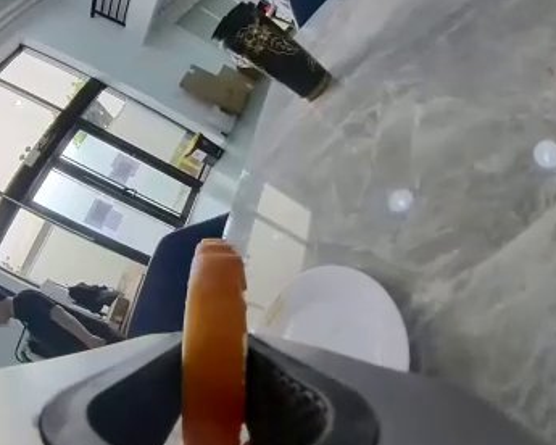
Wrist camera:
**Question:** Please report the distance between the lens and the point at x=232, y=153. I need it in metres. Leave out the unit.
**Answer:** 3.7

**Question:** From the camera, how far is the plate at x=340, y=320? I need it in metres. Leave out the unit.
**Answer:** 0.2

**Question:** How much distance lies between the point at x=232, y=153 and the plate at x=340, y=320, point to point? I need it in metres. Leave out the unit.
**Answer:** 3.7

**Question:** What's the distance to the point at x=31, y=86 from the camera position? I need it in metres. Leave out the unit.
**Answer:** 2.3

**Question:** between the point at x=161, y=12 and the point at x=33, y=224 which is further from camera
**Answer:** point at x=161, y=12

